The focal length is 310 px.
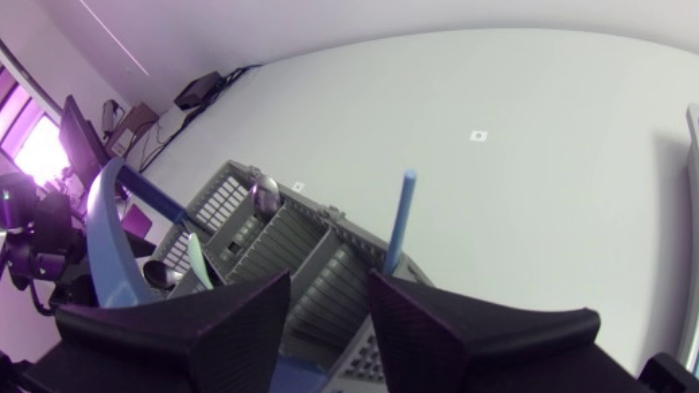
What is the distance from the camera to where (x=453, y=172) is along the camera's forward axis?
298mm

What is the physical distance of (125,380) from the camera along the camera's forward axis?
29 mm

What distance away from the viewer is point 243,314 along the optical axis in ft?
0.19

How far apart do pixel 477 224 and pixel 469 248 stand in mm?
24

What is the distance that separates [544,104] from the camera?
11.33 inches

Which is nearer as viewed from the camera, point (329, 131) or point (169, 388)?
point (169, 388)

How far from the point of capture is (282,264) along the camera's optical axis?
0.24 m

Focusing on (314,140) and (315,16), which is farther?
(315,16)

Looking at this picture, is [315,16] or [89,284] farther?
[315,16]

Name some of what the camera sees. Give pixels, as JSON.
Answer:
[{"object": "blue handle", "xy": [400, 214]}]

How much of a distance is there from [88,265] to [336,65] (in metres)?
0.55

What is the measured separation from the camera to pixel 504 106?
1.034ft

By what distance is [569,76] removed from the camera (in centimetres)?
29.0

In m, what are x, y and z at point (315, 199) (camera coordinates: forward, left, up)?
(0.369, 0.041, -0.004)

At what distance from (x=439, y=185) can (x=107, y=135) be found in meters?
1.23

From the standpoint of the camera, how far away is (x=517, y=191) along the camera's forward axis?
0.25m

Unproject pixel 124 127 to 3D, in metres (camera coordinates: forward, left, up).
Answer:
(1.709, 1.587, 0.501)

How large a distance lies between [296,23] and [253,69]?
27.6 centimetres
